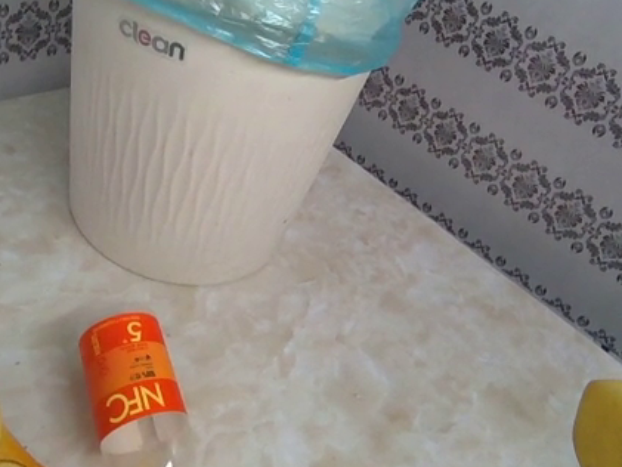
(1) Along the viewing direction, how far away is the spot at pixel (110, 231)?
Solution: Roughly 49.2 cm.
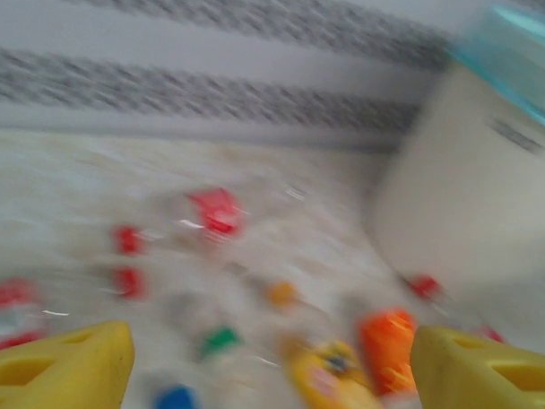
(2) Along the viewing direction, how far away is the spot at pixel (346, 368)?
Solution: Roughly 29.4 cm.
